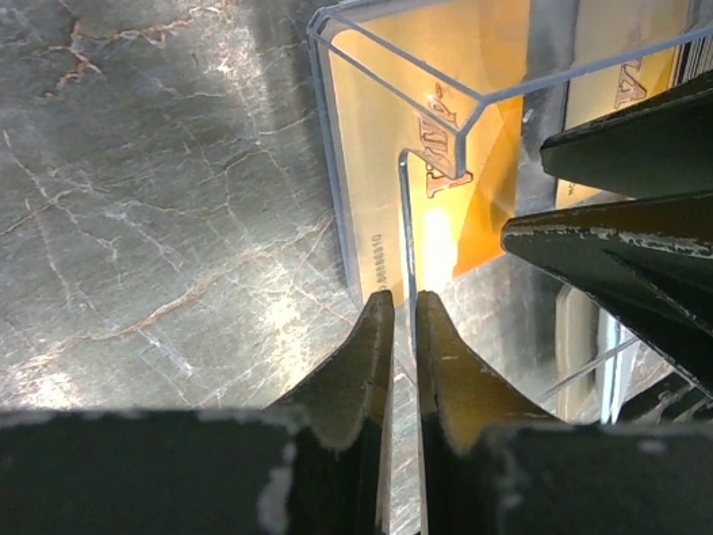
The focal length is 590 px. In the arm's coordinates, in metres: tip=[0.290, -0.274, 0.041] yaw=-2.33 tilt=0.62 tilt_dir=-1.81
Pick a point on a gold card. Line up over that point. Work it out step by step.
Gold card: pixel (462, 29)
Spot straight below the gripper: (346, 240)
Error right in the image ≈ 0.035 m
Error up in the image ≈ 0.058 m
Image right, in the arm's axes = (cos(yaw), sin(yaw)) = (cos(-2.33), sin(-2.33)) = (-0.688, -0.725)
Image up, in the arm's axes = (-sin(yaw), cos(yaw)) = (0.725, -0.688)
Move = error right × image right + error up × image up = 0.035 × (-0.688, -0.725) + 0.058 × (0.725, -0.688) = (0.018, -0.065) m
Target = tip + move = (0.290, -0.274) + (0.018, -0.065) = (0.308, -0.339) m
Length of the move = √(0.018² + (-0.065)²) = 0.067 m
Already lined up (within 0.02 m)? 0.067 ≥ 0.02, so no
